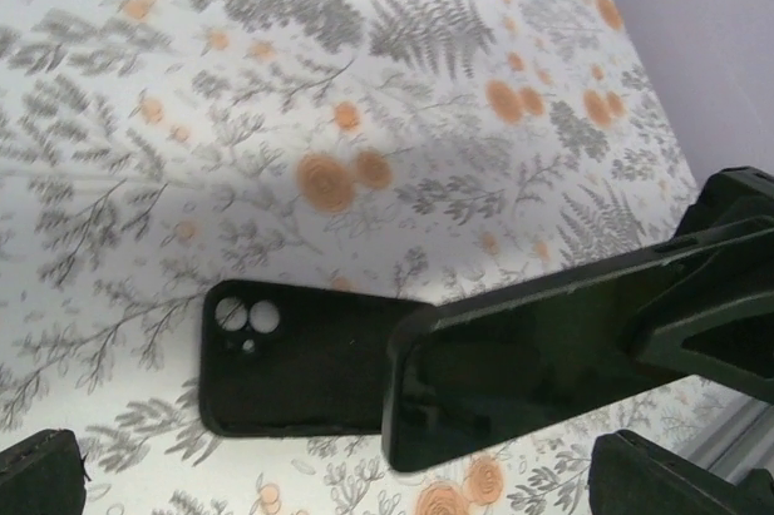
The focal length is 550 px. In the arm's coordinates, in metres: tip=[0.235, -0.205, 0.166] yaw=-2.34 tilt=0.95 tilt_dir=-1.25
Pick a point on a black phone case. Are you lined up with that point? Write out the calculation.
Black phone case: pixel (292, 384)
Where the gripper would land if it went straight down: (126, 466)
Gap right in the picture ≈ 0.076 m
Gap up in the picture ≈ 0.040 m
Picture right, in the arm's axes = (cos(yaw), sin(yaw)) = (cos(-2.34), sin(-2.34)) = (-0.696, -0.718)
Picture up, in the arm's axes = (-sin(yaw), cos(yaw)) = (0.718, -0.696)
Move = gap right × picture right + gap up × picture up = 0.076 × (-0.696, -0.718) + 0.040 × (0.718, -0.696) = (-0.024, -0.082) m
Target = tip + move = (0.235, -0.205) + (-0.024, -0.082) = (0.211, -0.287) m
Distance to move = √((-0.024)² + (-0.082)²) = 0.085 m
Lined up (within 0.02 m)? 0.085 ≥ 0.02, so no
